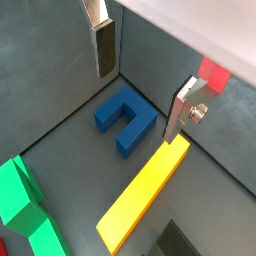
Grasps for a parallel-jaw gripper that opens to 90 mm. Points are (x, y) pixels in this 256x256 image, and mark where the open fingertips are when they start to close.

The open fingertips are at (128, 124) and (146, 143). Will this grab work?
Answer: Yes

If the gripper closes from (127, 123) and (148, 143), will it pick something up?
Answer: Yes

